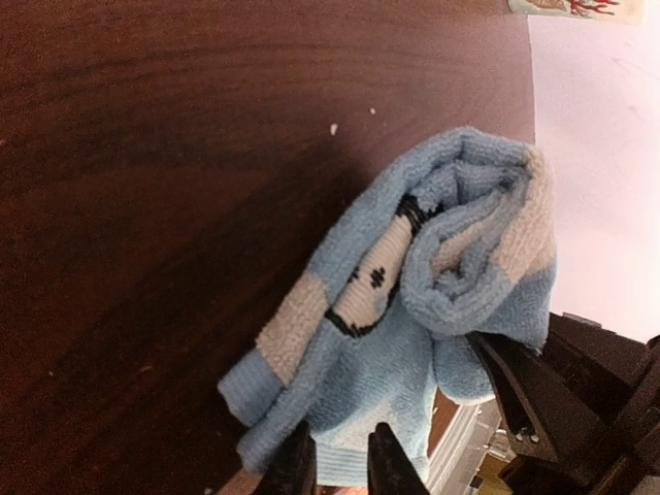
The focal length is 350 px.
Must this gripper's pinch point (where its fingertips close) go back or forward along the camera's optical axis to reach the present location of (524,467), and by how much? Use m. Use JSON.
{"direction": "forward", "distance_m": 0.030}

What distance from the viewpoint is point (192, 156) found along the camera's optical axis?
0.063 meters

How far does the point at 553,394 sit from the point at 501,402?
4.1cm

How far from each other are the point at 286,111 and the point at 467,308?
0.220 feet

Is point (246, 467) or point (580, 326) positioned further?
point (580, 326)

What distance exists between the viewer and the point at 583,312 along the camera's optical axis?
1.800 ft

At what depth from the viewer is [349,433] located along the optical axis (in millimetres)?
106

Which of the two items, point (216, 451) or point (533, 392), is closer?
point (216, 451)

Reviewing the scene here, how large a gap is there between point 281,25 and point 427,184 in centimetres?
6.3

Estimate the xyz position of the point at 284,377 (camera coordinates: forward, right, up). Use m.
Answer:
(0.080, -0.013, -0.029)

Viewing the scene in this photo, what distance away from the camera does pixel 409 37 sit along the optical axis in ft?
0.387

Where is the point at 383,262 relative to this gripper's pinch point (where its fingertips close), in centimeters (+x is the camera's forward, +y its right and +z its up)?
(0.3, 1.1, 5.2)

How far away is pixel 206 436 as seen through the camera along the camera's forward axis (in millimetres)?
76

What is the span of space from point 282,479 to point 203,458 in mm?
27

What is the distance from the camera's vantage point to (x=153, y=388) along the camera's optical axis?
63 mm

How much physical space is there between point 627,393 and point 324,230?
0.123 meters

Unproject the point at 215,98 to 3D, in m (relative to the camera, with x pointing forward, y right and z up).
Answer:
(0.064, -0.026, 0.033)

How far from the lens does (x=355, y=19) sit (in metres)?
0.092

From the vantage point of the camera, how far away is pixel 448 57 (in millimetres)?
149

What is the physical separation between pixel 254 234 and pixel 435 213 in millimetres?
56

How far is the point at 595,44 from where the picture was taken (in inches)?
13.39

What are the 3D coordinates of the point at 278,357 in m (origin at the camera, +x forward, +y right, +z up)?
(0.081, -0.014, -0.024)

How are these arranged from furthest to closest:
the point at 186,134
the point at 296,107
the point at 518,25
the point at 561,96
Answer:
the point at 561,96 > the point at 518,25 > the point at 296,107 > the point at 186,134

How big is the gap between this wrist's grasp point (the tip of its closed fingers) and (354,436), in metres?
0.019

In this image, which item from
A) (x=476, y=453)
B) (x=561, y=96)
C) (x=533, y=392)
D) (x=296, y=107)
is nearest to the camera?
(x=296, y=107)

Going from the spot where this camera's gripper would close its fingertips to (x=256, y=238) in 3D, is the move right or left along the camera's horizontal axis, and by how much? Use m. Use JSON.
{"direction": "left", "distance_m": 0.021}

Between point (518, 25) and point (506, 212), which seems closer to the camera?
point (506, 212)
